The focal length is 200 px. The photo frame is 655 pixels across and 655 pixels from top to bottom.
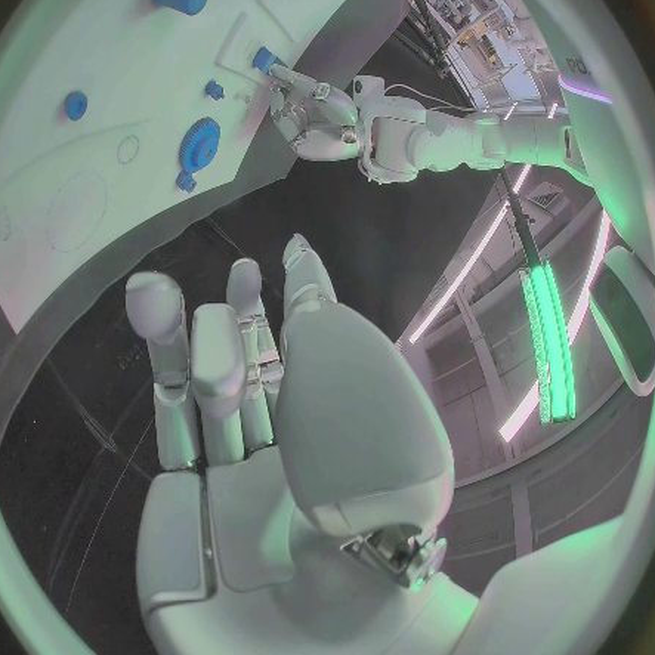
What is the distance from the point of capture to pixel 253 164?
0.384 m

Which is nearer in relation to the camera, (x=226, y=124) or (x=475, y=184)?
(x=226, y=124)

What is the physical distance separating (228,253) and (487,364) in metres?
2.666

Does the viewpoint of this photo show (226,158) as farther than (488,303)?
No

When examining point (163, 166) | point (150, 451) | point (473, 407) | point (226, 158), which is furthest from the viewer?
point (473, 407)

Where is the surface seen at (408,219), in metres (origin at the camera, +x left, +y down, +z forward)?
(-0.514, -0.532, 1.123)

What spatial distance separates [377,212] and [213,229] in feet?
2.895

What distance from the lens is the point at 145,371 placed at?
0.498 metres

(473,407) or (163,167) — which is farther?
(473,407)

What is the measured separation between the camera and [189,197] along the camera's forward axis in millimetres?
239

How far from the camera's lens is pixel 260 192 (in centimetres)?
87.0

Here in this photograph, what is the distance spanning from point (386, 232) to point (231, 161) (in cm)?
102.6

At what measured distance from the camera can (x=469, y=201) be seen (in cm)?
113.9

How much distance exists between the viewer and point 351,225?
1.086m

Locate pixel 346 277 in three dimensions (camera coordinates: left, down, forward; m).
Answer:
(-0.119, -0.244, 1.197)

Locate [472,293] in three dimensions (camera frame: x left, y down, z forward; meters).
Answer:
(-2.470, -0.446, 2.894)

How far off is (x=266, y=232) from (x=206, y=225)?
12.14 inches

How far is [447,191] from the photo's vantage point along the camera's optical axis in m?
1.085

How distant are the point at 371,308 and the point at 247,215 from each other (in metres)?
0.879

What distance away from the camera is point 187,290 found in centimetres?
64.3

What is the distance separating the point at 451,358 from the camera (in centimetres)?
274.1

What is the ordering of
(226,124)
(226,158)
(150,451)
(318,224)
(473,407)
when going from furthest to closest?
(473,407), (318,224), (150,451), (226,158), (226,124)

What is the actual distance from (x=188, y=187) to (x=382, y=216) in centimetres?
110.1
